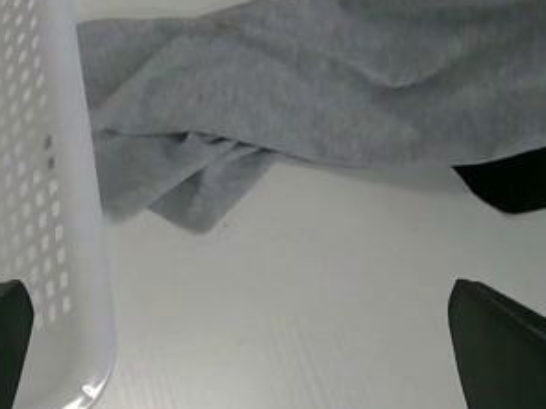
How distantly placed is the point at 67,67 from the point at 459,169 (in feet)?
1.092

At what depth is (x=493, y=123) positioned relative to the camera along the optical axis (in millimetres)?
497

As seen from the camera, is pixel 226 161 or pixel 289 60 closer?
pixel 226 161

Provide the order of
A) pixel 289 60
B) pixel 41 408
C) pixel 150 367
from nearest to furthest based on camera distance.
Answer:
pixel 41 408, pixel 150 367, pixel 289 60

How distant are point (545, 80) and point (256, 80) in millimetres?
189

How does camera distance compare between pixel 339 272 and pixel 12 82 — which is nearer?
pixel 12 82

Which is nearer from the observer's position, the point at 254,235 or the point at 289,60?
the point at 254,235

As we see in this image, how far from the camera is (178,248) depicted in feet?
1.408

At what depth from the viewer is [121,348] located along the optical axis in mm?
392

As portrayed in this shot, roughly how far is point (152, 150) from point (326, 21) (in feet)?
0.573

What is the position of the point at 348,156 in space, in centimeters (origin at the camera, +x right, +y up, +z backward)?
(5.2, 3.3, -50.8)

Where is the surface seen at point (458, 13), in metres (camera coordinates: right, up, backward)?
(0.127, 0.131, -0.503)

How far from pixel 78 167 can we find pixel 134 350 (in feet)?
0.429

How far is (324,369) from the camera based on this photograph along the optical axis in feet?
1.456

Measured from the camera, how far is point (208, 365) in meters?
0.410

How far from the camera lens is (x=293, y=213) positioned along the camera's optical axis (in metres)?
0.476

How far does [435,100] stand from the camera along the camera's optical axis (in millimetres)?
517

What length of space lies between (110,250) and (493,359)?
1.022 ft

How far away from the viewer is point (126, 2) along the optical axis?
478 mm

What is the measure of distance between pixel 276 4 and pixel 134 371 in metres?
0.285

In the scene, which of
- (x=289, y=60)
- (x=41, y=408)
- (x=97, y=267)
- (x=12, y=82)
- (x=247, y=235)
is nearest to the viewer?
(x=41, y=408)

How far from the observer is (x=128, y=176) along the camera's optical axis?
0.432 metres

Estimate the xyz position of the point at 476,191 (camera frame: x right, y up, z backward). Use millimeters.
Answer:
(154, 10, -558)
